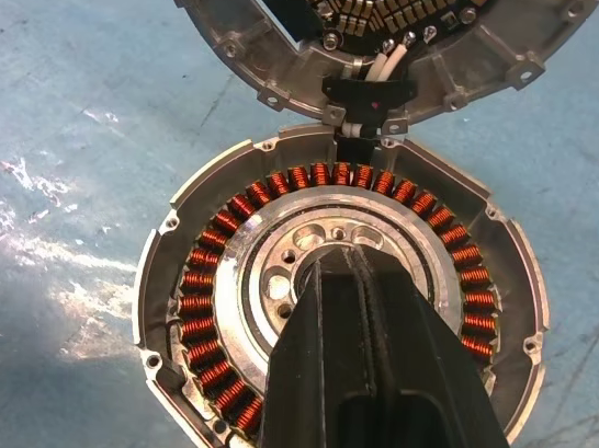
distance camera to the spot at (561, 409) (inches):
4.9
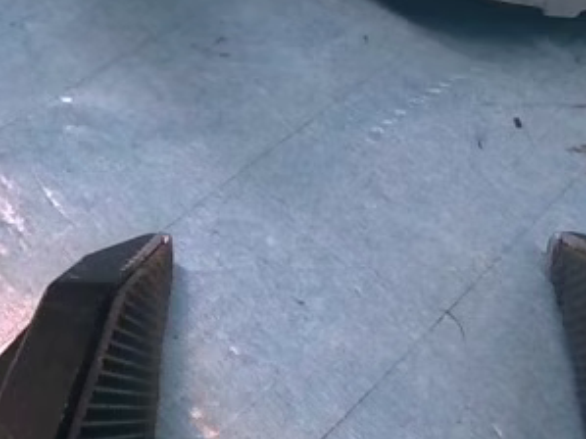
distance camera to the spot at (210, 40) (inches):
5.6
